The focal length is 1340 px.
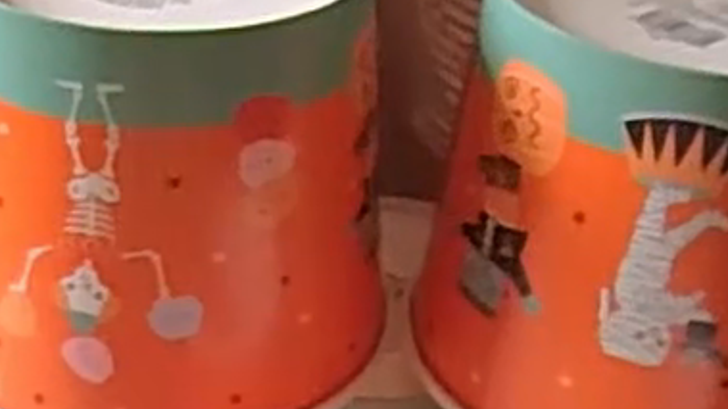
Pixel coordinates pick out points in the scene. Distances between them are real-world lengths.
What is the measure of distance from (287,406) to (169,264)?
67mm

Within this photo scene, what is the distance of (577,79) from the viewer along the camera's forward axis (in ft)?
1.234

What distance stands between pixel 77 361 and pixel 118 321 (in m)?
0.019

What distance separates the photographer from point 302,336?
419 millimetres

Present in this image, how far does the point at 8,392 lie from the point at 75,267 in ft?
0.189

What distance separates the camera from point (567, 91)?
378mm

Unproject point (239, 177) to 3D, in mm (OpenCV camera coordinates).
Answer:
(-36, -8, 382)

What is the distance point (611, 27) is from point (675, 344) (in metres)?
0.095

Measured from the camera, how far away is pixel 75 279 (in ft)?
1.277

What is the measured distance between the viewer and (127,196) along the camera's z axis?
1.237ft

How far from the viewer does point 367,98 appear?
1.364 feet

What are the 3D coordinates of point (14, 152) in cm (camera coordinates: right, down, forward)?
(-10.1, -1.5, 38.1)

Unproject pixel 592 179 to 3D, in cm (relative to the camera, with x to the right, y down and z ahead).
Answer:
(6.4, -0.7, 38.0)

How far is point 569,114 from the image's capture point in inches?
14.96

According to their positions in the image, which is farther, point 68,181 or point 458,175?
point 458,175

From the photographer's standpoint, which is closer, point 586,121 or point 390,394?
point 586,121

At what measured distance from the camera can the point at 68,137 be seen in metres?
0.370

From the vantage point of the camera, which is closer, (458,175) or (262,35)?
(262,35)

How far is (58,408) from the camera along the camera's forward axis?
0.411 metres

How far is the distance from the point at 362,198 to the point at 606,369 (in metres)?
0.091

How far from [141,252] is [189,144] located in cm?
3.6
